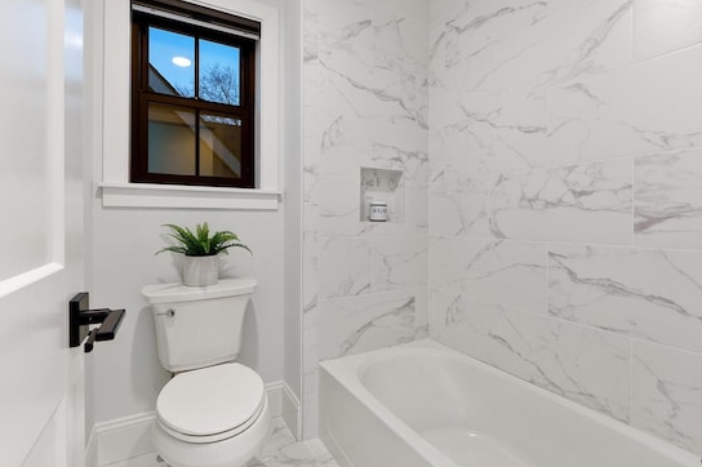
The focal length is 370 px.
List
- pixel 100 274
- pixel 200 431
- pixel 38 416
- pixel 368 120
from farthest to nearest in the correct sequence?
pixel 368 120 > pixel 100 274 > pixel 200 431 > pixel 38 416

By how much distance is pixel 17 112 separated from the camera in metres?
0.37

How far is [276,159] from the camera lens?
203cm

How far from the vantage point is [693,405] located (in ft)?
3.68

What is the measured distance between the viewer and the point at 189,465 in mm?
1224

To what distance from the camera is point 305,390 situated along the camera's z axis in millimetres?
1885

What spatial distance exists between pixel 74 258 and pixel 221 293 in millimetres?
1156

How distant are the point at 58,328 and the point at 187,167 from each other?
157 centimetres

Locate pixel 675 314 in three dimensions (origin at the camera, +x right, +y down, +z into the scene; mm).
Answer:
(1051, 260, 1152)

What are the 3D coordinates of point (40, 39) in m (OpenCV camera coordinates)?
(-0.37, -0.23, 0.44)

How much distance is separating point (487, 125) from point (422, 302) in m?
1.06

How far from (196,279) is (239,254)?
0.28 m

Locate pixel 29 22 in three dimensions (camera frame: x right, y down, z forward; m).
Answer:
(-0.35, -0.23, 0.40)

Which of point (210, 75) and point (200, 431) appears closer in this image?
point (200, 431)

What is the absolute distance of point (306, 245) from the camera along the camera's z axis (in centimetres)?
185

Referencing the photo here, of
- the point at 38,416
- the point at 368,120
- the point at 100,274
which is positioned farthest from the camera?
the point at 368,120

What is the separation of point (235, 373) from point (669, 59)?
6.38 ft

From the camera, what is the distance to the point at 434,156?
7.04 ft

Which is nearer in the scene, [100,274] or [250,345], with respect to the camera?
[100,274]

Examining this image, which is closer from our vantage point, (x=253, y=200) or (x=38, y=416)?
(x=38, y=416)

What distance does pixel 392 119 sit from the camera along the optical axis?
6.74 ft

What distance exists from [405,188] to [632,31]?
1.21 metres

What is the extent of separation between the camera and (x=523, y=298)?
1.64 metres
